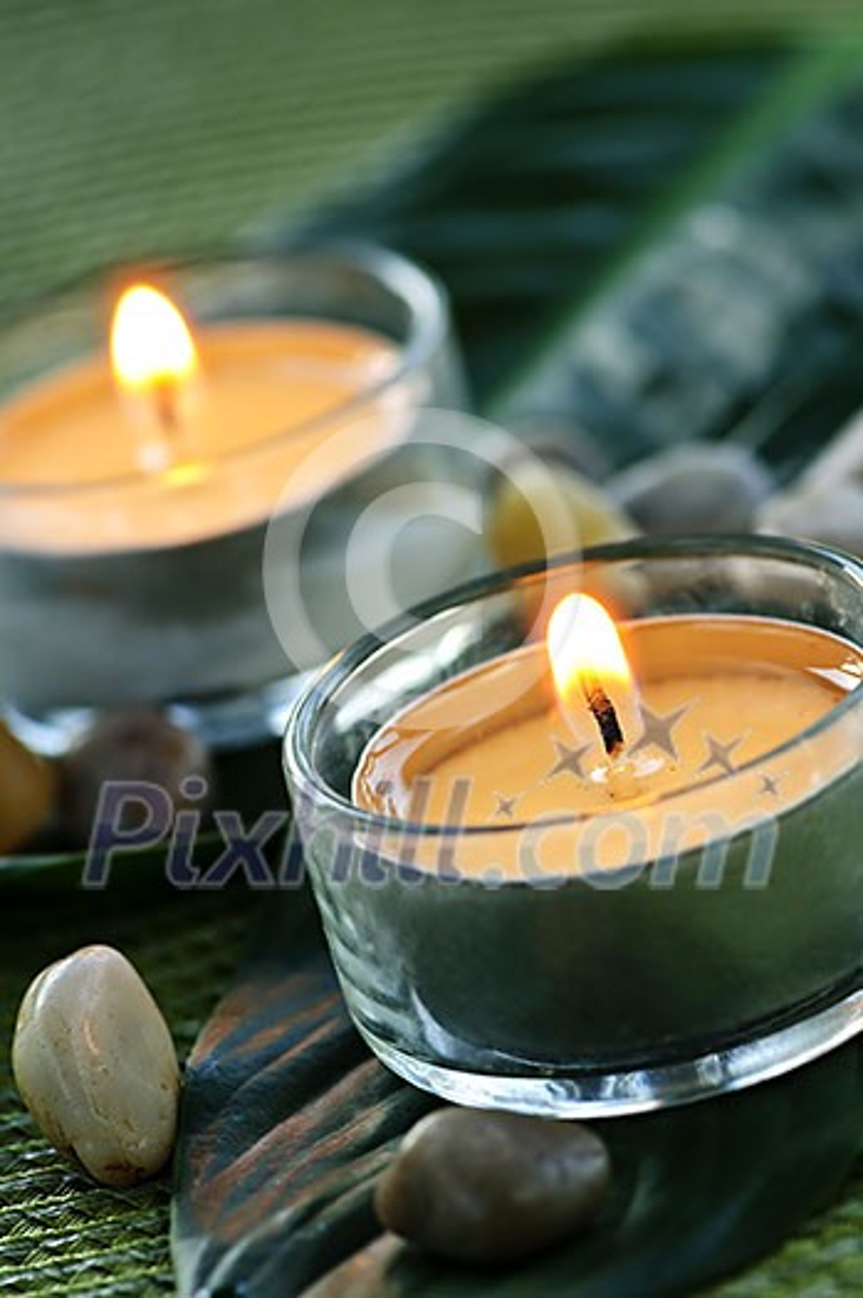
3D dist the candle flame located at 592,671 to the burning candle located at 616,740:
6 millimeters.
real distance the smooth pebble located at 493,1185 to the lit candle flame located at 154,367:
138 millimeters.
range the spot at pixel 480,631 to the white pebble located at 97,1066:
51 millimeters.
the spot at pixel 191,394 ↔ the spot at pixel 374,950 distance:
120 millimeters.
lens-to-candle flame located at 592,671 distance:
302 millimeters.
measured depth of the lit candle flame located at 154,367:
394 millimeters.
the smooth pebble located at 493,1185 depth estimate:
276 millimeters.
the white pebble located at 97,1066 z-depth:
299 millimeters.
